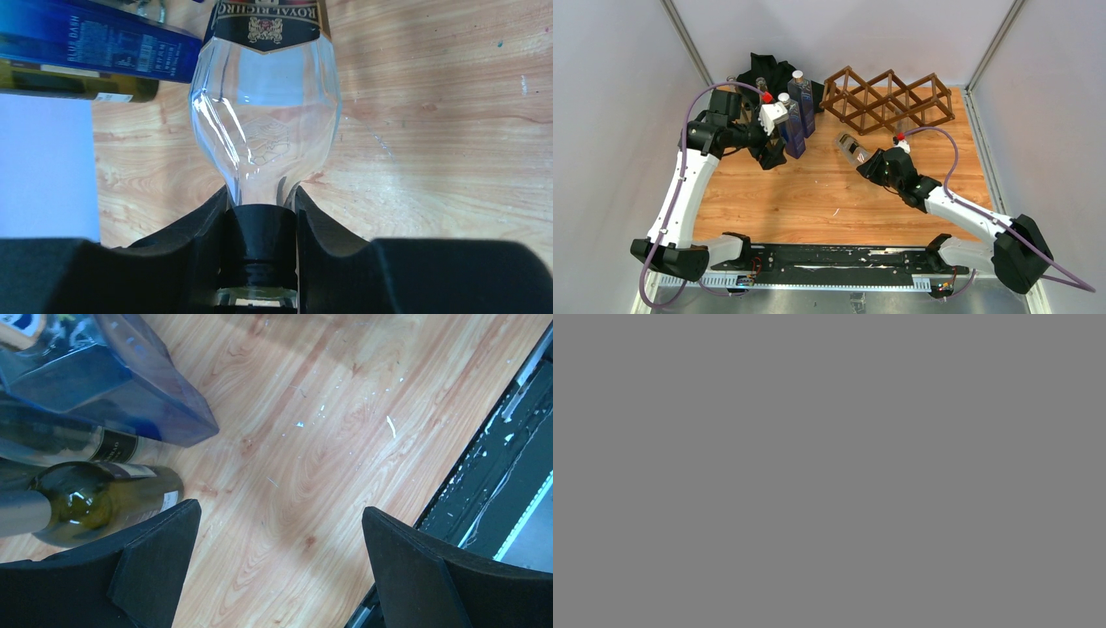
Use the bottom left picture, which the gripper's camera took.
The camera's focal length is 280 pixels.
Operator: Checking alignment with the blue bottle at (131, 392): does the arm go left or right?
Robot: left
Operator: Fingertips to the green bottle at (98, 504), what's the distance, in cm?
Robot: 16.9
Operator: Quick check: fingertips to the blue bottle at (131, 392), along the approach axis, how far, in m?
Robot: 0.078
